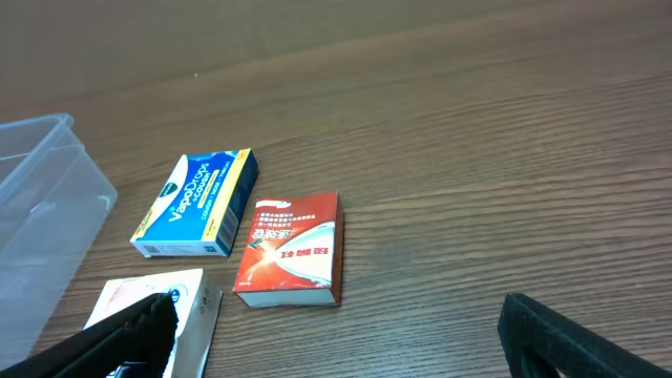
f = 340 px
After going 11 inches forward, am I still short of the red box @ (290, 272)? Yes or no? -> no
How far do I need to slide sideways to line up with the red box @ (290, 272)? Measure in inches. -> left 1.2 inches
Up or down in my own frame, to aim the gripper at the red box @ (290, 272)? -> down
